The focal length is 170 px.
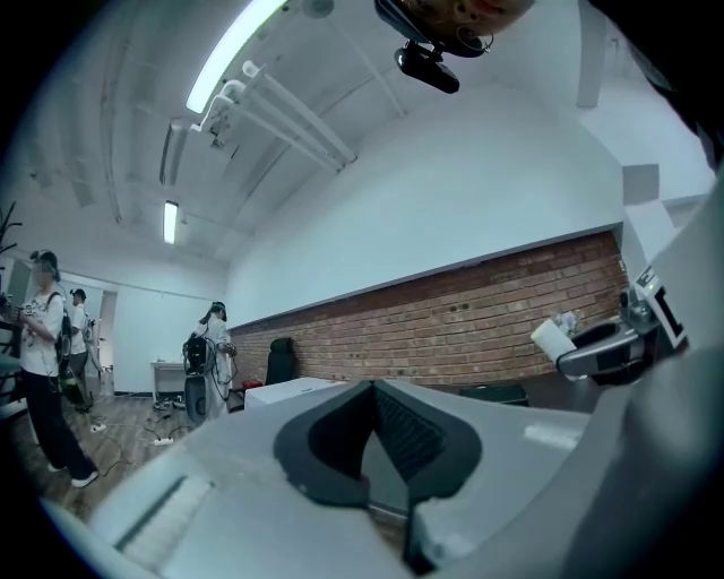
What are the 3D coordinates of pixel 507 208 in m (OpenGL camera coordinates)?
(0.735, 0.442, -0.680)

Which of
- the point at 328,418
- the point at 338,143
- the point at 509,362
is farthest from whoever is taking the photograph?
the point at 338,143

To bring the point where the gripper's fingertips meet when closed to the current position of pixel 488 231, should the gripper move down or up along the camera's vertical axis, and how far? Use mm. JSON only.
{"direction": "up", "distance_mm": 373}

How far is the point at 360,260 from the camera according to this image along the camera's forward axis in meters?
1.186

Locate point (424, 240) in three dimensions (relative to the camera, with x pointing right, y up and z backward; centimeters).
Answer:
(34.3, 30.9, -93.3)

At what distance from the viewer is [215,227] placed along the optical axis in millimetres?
2410

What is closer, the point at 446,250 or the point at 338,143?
the point at 446,250

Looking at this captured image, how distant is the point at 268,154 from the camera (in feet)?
5.060

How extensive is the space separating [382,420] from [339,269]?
4.065 feet

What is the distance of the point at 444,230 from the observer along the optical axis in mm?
873

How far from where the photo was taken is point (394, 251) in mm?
1040

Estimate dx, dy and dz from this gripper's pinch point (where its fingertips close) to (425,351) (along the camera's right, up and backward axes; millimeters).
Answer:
(353, -291, -849)

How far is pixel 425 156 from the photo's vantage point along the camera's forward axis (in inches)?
39.16

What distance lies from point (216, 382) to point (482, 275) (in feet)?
7.653

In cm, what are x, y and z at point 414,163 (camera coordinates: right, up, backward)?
(35.8, 95.2, -104.3)

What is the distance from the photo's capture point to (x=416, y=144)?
41.44 inches

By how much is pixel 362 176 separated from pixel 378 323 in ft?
4.115

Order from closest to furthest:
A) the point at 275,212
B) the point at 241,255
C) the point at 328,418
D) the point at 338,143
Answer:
the point at 328,418, the point at 338,143, the point at 275,212, the point at 241,255

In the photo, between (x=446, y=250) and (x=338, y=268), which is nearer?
(x=446, y=250)

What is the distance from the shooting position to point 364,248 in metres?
1.177

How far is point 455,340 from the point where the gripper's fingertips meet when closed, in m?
0.936

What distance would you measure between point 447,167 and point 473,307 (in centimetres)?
89.1

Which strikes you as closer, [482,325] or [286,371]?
[482,325]

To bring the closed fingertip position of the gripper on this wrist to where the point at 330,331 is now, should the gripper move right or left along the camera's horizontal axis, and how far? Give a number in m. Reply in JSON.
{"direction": "left", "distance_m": 0.302}

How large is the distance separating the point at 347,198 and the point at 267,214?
1835 mm

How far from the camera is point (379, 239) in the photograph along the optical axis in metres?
1.120

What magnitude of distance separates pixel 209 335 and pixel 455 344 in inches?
83.72
